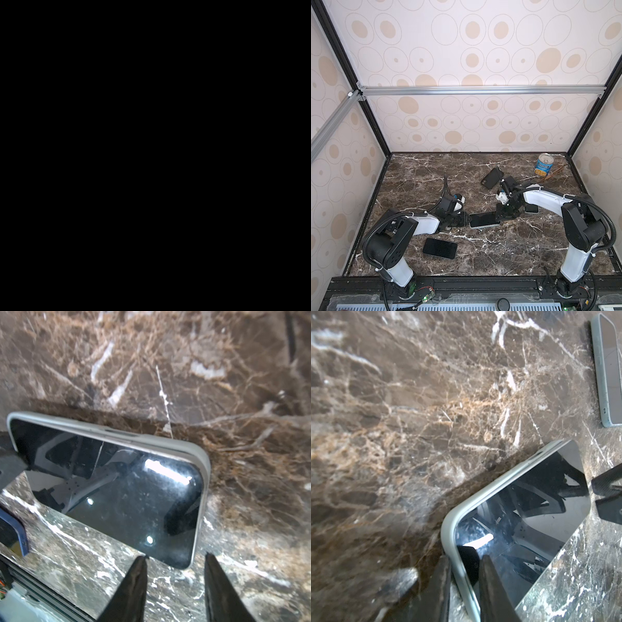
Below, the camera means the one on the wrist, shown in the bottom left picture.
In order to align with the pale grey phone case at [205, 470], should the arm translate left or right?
Right.
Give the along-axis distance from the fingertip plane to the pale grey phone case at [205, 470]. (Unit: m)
~0.011 m.
